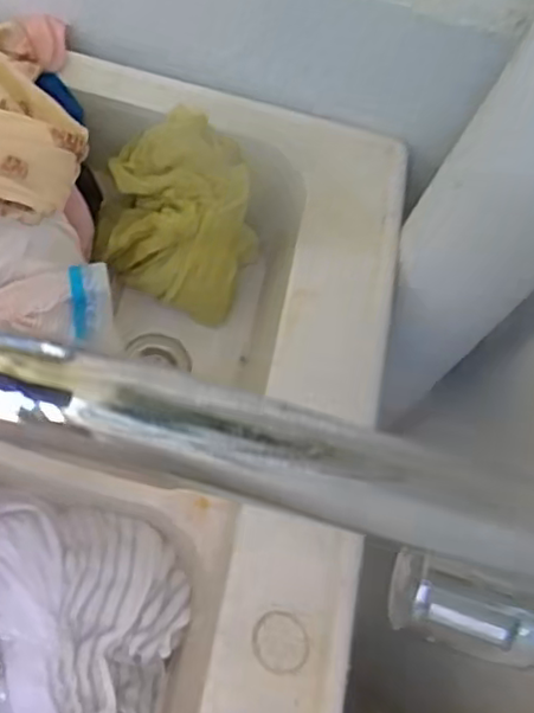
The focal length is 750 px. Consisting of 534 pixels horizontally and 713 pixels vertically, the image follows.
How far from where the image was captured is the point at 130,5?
0.634 metres

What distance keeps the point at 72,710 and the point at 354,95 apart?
0.535 meters

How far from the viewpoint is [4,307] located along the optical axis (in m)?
0.537

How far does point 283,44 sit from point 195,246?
0.192m

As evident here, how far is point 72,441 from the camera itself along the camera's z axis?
0.114 metres

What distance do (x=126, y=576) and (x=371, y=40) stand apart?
46.2cm

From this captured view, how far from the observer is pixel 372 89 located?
25.80 inches

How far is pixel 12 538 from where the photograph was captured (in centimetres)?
56.9

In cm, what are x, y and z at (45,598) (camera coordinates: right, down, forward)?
(-16.6, 17.7, 55.5)

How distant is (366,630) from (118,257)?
43.7 centimetres

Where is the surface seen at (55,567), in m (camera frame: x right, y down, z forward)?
(-0.165, 0.160, 0.573)

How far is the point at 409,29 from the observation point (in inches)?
23.54

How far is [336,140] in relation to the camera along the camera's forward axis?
68.6 centimetres

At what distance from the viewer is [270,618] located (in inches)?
19.44

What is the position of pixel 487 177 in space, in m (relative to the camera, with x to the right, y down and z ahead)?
(0.148, -0.127, 0.546)

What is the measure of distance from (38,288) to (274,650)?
0.294m

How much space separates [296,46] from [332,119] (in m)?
0.077

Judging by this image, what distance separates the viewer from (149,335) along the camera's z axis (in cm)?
69.5
